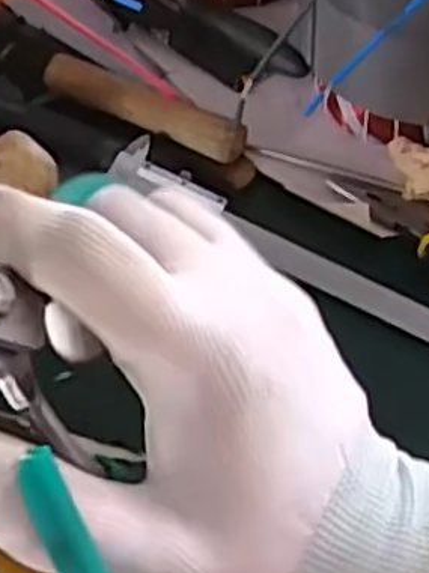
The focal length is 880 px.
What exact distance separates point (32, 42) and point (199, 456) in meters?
0.405

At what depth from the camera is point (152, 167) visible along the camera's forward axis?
49.4 centimetres

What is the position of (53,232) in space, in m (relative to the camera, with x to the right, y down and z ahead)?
(-0.036, -0.012, 0.201)

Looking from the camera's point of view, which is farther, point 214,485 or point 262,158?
point 262,158

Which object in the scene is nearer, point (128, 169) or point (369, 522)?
point (369, 522)

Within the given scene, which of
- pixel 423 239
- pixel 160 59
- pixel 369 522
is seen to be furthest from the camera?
pixel 160 59

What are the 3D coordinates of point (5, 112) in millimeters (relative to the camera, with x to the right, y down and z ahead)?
(-123, -103, 532)

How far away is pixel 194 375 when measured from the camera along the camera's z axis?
0.678 ft

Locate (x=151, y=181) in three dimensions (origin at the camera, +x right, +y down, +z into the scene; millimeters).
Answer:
(-34, -58, 491)

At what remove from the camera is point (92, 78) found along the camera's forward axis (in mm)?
529

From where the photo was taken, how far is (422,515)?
24.1 centimetres

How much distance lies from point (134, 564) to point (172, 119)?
0.346m

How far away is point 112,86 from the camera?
52.6 cm

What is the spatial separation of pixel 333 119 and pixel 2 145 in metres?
0.196

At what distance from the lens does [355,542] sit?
9.02 inches

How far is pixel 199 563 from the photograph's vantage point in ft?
0.672

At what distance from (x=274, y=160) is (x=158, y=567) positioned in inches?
13.63

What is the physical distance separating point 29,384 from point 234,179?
1.041ft

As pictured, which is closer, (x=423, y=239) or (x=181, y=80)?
(x=423, y=239)

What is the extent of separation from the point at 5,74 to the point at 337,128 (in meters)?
0.207

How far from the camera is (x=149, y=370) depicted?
0.682ft

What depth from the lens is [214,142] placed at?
0.496 m

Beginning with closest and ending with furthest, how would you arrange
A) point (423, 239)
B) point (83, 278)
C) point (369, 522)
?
point (83, 278)
point (369, 522)
point (423, 239)
